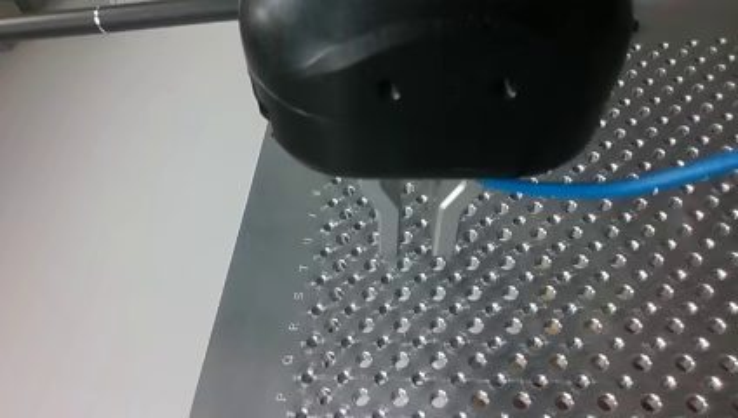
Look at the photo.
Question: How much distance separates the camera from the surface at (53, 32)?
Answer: 62.7 centimeters

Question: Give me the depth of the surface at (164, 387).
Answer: 101.0 centimeters

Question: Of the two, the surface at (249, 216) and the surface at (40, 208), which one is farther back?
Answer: The surface at (40, 208)

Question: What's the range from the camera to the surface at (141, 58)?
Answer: 167.5 centimeters

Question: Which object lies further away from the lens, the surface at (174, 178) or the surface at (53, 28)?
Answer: The surface at (174, 178)

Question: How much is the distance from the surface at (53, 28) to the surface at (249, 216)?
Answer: 45.4 centimeters

